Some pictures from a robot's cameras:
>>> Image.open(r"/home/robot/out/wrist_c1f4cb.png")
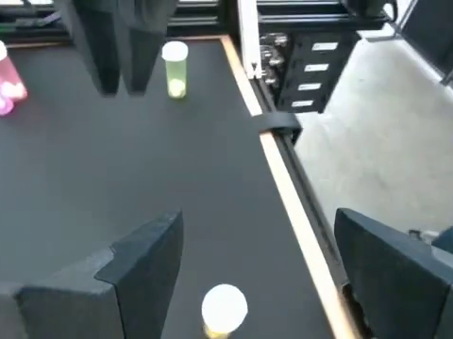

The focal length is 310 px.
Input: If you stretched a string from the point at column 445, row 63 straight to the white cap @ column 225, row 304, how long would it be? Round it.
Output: 2.00 meters
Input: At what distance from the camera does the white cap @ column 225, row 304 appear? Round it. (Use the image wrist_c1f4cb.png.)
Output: 0.19 meters
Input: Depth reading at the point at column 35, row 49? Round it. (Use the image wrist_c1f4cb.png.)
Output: 0.42 meters
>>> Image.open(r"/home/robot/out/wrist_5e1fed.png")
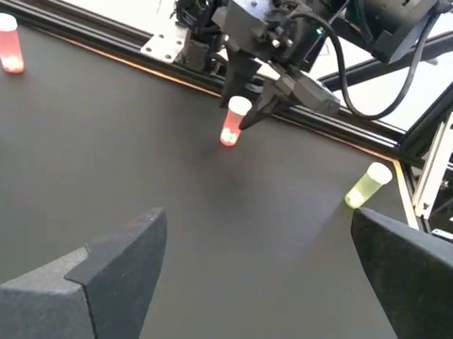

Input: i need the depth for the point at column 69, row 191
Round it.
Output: 0.30 meters
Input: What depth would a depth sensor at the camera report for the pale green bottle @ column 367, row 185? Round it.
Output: 0.36 meters
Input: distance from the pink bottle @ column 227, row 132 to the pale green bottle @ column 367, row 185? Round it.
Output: 0.18 meters
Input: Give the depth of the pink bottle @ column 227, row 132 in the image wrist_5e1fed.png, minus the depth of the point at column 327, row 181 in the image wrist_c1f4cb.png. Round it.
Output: -0.85 meters
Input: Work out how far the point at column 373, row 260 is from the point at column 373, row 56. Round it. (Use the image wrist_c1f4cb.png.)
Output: 2.05 meters
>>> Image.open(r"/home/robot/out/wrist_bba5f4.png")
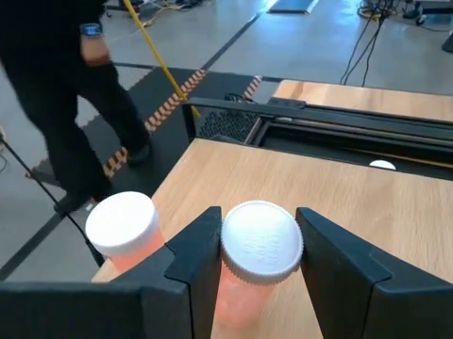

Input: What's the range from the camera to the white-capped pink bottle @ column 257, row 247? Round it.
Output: 0.09 meters
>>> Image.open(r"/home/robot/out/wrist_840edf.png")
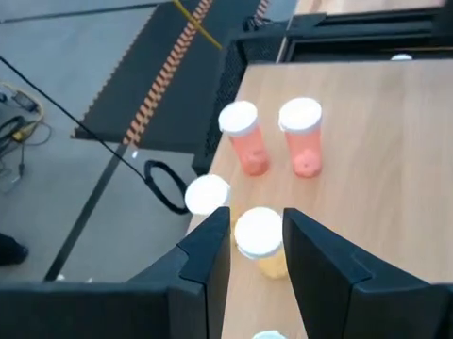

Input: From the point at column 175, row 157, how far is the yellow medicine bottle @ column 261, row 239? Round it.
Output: 1.48 meters
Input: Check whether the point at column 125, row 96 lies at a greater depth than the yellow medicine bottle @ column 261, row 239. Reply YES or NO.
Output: YES
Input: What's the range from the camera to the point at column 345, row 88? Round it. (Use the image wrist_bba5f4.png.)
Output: 0.56 meters
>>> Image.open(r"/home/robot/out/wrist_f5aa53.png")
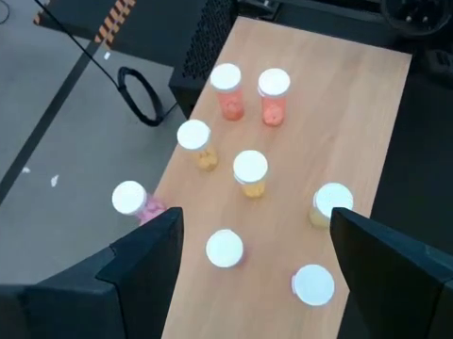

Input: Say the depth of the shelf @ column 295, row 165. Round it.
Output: 0.29 meters
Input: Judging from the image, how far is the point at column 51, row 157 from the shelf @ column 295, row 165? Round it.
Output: 1.49 meters
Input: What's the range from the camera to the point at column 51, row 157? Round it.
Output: 1.47 meters
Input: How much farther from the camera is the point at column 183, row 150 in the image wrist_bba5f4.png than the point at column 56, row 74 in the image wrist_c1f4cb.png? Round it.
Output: 1.41 meters
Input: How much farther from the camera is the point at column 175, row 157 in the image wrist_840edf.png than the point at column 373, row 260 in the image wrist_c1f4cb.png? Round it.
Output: 1.53 meters
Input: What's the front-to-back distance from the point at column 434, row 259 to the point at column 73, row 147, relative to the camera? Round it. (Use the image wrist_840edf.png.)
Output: 1.73 meters
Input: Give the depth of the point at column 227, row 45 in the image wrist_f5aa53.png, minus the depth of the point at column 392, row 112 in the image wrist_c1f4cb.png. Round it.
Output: -1.17 meters
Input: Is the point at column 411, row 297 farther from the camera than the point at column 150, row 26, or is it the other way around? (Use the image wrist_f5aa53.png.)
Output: the point at column 150, row 26
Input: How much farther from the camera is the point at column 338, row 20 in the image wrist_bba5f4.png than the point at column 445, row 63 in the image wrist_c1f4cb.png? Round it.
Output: 1.44 meters
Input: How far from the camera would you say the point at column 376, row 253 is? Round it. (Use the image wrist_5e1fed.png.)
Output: 0.09 meters
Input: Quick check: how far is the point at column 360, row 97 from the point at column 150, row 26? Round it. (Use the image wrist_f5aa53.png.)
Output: 1.60 meters
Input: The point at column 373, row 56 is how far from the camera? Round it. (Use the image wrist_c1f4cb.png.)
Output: 1.81 meters
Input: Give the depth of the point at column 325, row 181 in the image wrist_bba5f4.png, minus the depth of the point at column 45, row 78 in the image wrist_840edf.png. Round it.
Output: -2.26 meters
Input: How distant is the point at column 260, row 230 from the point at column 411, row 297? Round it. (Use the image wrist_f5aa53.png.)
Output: 0.21 meters
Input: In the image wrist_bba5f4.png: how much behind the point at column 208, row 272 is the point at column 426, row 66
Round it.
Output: 2.16 meters
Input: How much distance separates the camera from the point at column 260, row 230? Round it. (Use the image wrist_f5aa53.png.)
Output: 0.28 meters
